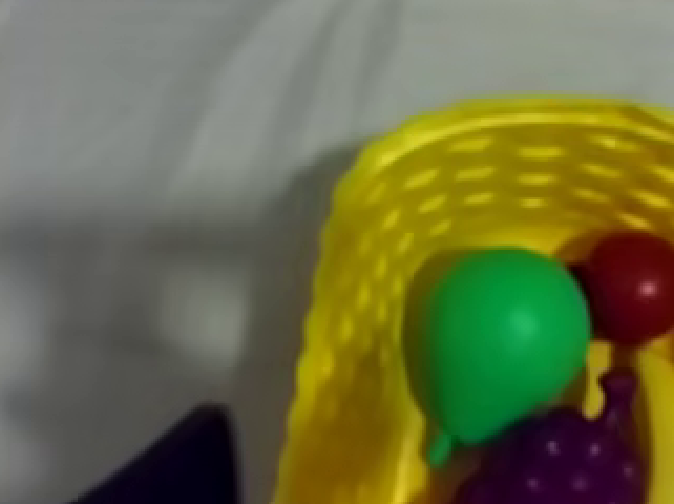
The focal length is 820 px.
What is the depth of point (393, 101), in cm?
42.2
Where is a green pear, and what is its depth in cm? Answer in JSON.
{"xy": [498, 345], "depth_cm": 30.7}
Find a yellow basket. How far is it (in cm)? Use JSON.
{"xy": [349, 313], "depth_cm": 29.1}
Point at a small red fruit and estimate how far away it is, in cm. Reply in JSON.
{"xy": [635, 282], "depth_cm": 34.9}
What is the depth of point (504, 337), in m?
0.308
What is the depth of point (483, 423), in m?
0.313
